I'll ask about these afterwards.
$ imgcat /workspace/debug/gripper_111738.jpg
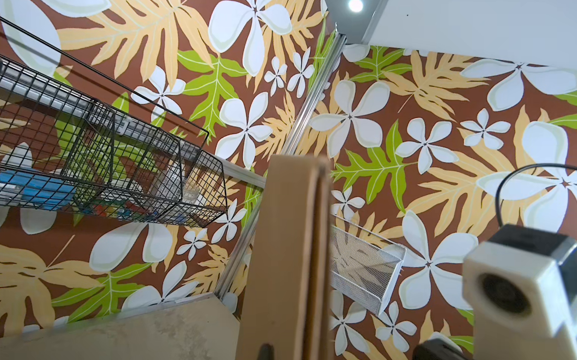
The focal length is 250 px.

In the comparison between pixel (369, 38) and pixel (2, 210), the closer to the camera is pixel (2, 210).
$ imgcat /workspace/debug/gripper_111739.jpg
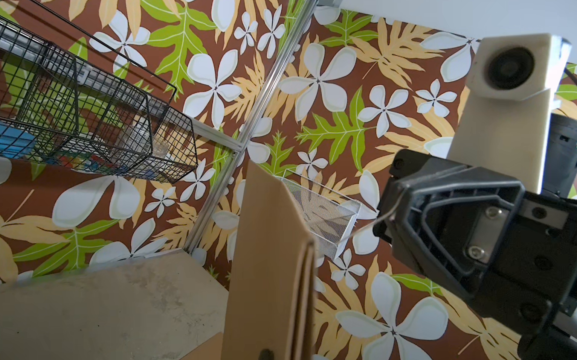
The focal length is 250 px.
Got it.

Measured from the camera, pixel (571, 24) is 62.7 cm away.
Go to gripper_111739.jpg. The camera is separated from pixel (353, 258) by 72.8 cm.
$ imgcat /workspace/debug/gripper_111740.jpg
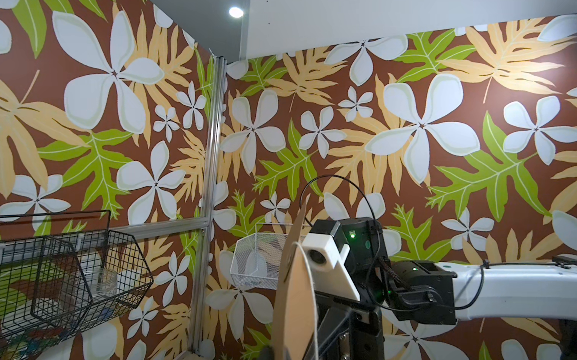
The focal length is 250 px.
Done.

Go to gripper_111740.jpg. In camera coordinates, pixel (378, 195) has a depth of 69.3 cm.
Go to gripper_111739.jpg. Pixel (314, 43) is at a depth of 83.8 cm.
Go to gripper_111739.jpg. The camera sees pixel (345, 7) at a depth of 82.7 cm.
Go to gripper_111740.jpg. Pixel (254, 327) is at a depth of 80.9 cm.
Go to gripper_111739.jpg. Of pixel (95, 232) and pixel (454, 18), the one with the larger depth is pixel (454, 18).
